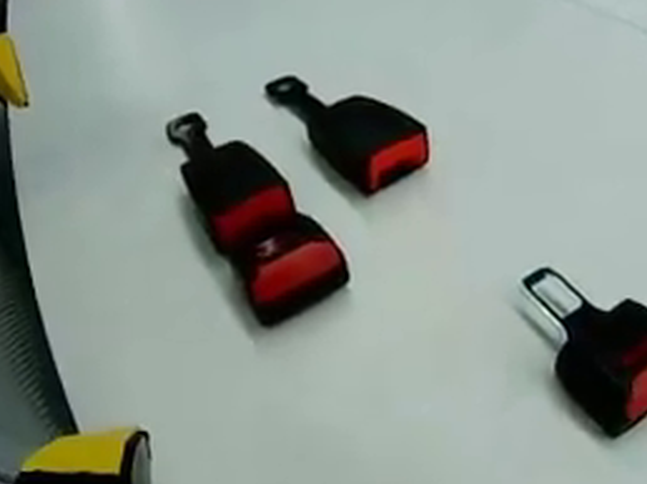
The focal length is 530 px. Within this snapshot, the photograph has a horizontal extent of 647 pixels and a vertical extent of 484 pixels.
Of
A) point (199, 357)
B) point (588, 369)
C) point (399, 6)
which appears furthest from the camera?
point (399, 6)

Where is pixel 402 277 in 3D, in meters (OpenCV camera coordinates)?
(0.042, 0.019, 0.285)

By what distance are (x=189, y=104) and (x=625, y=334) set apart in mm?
381

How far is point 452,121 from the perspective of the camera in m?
0.387

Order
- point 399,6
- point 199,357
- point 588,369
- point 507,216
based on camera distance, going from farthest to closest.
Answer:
point 399,6 → point 507,216 → point 199,357 → point 588,369

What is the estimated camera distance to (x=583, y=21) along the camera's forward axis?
52.5 centimetres

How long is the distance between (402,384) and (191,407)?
0.101 meters

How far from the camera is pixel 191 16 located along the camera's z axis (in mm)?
594

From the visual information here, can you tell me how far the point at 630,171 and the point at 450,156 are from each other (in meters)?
0.131

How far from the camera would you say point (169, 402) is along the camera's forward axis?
0.807 feet

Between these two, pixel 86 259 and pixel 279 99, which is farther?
pixel 279 99

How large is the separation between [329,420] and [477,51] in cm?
38.7

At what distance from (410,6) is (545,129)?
0.895ft

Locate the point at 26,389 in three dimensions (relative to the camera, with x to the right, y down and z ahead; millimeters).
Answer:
(-168, 81, 255)

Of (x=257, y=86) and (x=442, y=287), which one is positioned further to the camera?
(x=257, y=86)

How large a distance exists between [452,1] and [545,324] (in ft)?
1.514

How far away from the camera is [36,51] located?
0.591 meters

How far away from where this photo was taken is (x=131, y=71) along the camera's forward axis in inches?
19.84

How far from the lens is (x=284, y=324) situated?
0.272 meters

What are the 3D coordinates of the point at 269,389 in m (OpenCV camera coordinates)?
(-0.027, 0.069, 0.245)

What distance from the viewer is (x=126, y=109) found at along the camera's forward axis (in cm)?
45.0

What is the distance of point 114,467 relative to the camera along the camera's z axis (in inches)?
3.69
